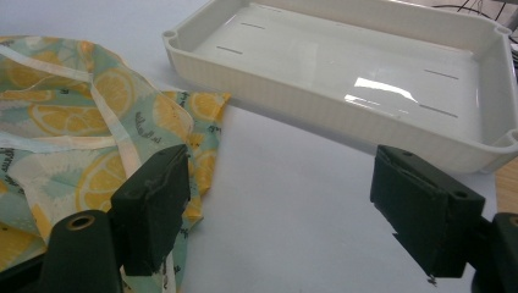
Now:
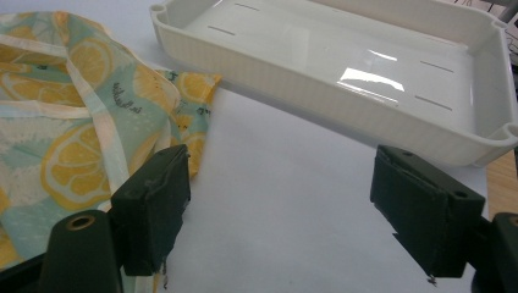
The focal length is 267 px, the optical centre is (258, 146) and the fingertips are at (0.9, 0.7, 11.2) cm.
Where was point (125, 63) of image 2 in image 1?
[145, 93]
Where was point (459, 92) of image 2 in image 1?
[465, 98]
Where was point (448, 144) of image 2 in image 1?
[454, 152]
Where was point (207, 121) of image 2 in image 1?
[217, 138]
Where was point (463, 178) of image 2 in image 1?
[470, 183]
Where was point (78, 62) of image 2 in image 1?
[104, 91]
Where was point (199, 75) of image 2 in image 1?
[209, 94]
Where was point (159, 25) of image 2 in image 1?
[171, 49]
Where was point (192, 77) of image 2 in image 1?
[203, 97]
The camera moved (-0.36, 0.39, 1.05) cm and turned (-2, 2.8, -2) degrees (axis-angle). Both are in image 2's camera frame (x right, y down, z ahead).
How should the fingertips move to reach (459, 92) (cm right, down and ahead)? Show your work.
Match in image 1: (465, 98)
Lens distortion: small
Corrected for the turn = (465, 98) rotated by (2, -2.8, 2) degrees = (448, 97)
Parallax in x = 448 - 459 = -11 px
Pixels from centre = 448 - 258 = 190 px
Depth = (focal length * move right - pixels from centre * move ahead) / parallax = (267 * (-0.36) - 190 * 1.05) / (-11) = (-96.12 - 199.5) / (-11) = -295.62 / (-11) = 26.9 cm
Right of the camera ≈ 20.6 cm
Down from the camera ≈ -5.5 cm
From the fingertips = (right, down, depth) - fingertips = (20.6, -5.5, 26.9) - (0.9, 0.7, 11.2) = (19.7, -6.2, 15.7) cm
Between the fingers? no
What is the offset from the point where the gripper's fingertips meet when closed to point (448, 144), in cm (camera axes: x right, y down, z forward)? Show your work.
Match in image 1: (454, 152)
Lens distortion: small
Corrected for the turn = (454, 152) rotated by (2, -2.8, 2) degrees = (434, 149)
Parallax in x = 434 - 448 = -14 px
Pixels from centre = 434 - 258 = 176 px
Depth = (focal length * move right - pixels from centre * move ahead) / parallax = (267 * (-0.36) - 176 * 1.05) / (-14) = (-96.12 - 184.8) / (-14) = -280.92 / (-14) = 20.1 cm
Right of the camera ≈ 14.5 cm
Down from the camera ≈ -0.1 cm
From the fingertips = (right, down, depth) - fingertips = (14.5, -0.1, 20.1) - (0.9, 0.7, 11.2) = (13.6, -0.8, 8.9) cm
Between the fingers? no
